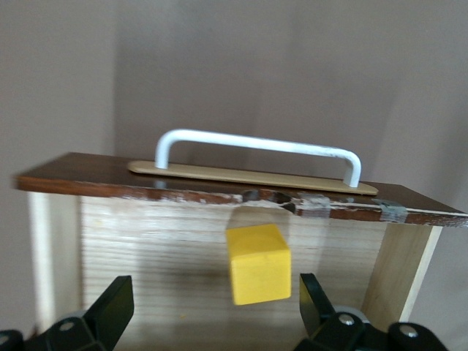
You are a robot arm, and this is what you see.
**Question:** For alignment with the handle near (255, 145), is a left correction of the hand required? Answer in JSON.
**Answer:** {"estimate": false}

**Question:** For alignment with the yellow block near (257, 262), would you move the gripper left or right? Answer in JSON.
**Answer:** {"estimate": "right"}

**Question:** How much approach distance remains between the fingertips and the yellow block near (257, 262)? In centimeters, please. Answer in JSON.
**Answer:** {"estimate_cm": 6.0}

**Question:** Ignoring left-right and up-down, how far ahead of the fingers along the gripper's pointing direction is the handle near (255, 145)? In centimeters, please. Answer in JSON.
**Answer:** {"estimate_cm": 6.1}

